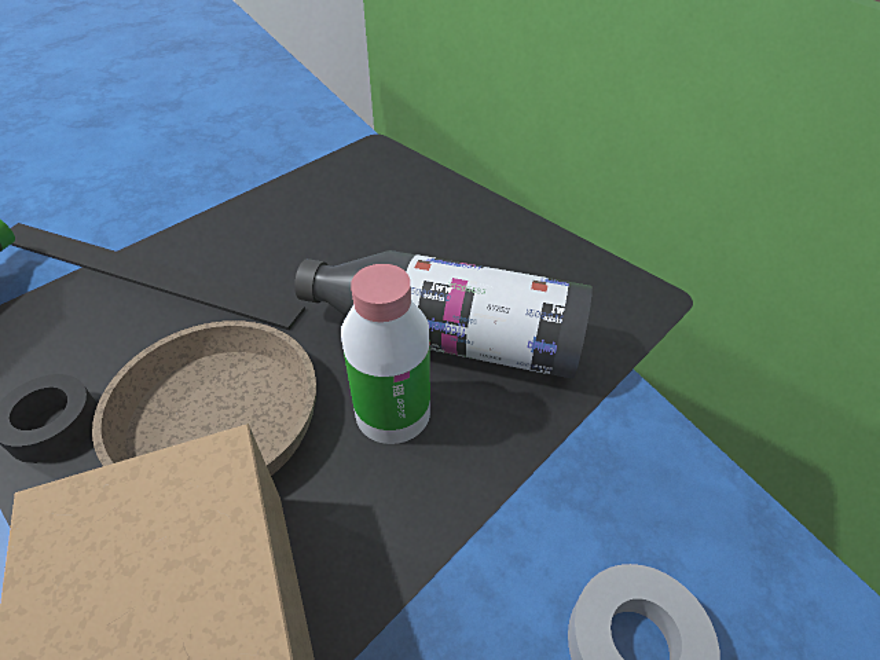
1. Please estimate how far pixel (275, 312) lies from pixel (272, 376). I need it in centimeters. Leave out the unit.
6.0
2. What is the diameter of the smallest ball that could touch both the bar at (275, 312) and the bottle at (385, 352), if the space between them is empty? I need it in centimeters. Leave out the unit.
8.4
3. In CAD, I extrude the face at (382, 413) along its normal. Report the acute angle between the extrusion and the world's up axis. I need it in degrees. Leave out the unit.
90
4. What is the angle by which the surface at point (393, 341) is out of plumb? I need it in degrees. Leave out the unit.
27
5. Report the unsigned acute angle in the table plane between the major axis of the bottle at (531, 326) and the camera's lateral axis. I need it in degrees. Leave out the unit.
15
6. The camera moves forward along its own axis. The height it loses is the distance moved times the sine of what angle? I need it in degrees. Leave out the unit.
47
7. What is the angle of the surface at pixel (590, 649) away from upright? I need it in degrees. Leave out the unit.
90
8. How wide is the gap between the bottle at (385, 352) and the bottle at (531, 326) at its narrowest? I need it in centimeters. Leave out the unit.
1.7
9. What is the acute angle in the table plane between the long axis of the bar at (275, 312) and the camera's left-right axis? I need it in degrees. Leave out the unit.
21
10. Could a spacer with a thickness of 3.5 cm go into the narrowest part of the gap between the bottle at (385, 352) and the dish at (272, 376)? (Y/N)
N
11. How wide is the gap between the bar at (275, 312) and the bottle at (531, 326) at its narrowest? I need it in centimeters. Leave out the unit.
1.4
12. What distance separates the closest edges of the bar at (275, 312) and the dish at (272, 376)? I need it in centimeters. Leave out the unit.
2.2
